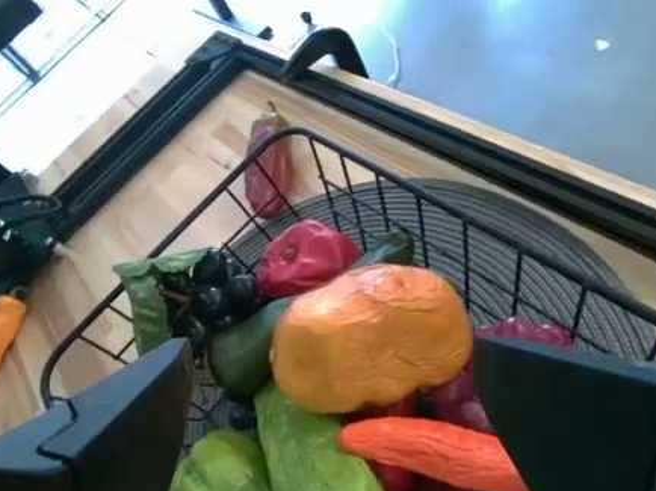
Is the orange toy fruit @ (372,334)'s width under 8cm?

Yes.

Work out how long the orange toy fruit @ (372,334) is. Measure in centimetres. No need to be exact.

9

